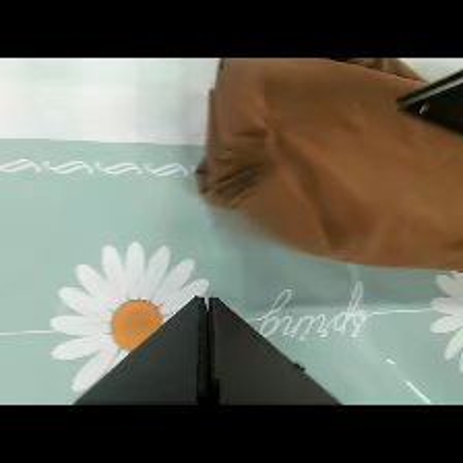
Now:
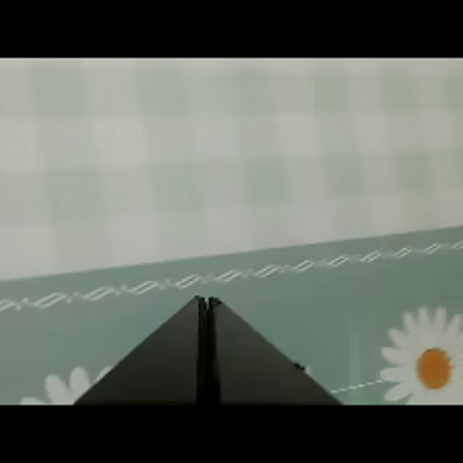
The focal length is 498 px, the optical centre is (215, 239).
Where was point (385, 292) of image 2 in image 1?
out of view
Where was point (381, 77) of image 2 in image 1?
out of view
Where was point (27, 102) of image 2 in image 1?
out of view
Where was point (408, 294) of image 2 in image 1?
out of view
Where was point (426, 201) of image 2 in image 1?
out of view
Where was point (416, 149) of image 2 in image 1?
out of view
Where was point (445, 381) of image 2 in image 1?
out of view
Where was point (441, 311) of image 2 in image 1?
out of view
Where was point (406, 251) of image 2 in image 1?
out of view
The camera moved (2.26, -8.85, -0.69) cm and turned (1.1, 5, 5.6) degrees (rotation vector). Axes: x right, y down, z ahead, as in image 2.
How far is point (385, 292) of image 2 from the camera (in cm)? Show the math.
Match in image 1: out of view, so can't triangulate
Estimated depth ≈ 46.0 cm
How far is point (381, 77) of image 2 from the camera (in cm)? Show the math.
Match in image 1: out of view, so can't triangulate
Estimated depth ≈ 48.1 cm
